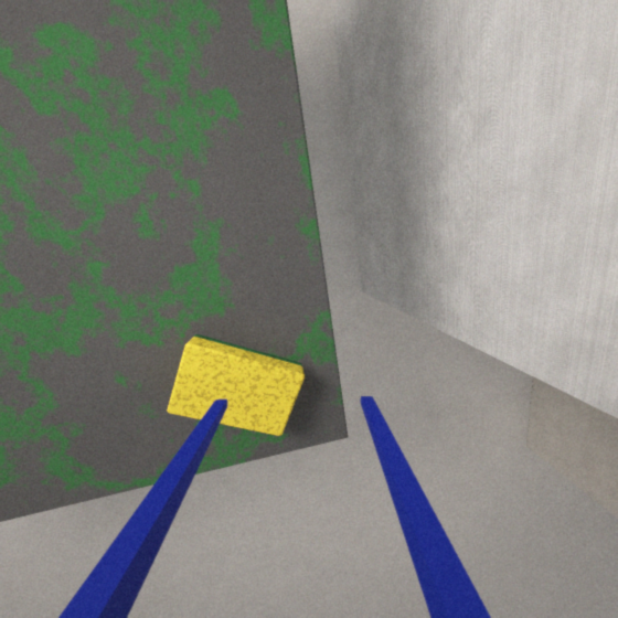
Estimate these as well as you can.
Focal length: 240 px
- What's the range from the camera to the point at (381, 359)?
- about 1137 mm
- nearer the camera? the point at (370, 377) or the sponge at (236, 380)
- the sponge at (236, 380)
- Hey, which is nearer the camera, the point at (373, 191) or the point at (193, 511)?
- the point at (373, 191)
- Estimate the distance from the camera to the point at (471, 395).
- about 1264 mm
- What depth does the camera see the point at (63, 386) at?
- about 221 mm
